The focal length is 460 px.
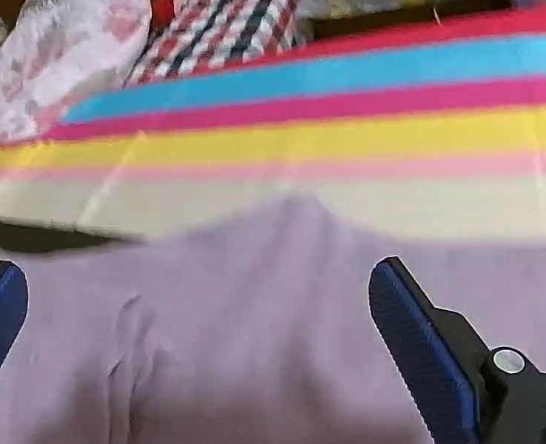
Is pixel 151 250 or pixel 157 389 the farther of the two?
pixel 151 250

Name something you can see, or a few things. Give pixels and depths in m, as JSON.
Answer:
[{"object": "striped blanket", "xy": [381, 127], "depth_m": 0.321}]

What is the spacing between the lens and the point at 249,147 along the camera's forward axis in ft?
1.190

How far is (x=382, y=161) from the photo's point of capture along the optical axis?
30.0 cm

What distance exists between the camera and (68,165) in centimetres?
45.2

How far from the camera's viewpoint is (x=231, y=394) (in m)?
0.220

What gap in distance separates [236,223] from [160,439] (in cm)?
14.8

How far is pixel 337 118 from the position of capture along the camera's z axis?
34.8 cm

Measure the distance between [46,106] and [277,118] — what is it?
759 mm

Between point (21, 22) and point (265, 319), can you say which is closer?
point (265, 319)

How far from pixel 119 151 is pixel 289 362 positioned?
0.301 metres

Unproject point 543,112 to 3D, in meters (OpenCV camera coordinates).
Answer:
(0.190, -0.065, 0.271)

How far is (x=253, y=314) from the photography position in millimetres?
247

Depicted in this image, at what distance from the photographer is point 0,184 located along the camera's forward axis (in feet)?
1.578

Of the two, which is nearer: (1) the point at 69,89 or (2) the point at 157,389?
(2) the point at 157,389

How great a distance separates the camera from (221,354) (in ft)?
0.779

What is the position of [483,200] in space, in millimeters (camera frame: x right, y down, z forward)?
(124, -8, 249)

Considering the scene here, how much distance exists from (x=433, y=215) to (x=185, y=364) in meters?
0.161
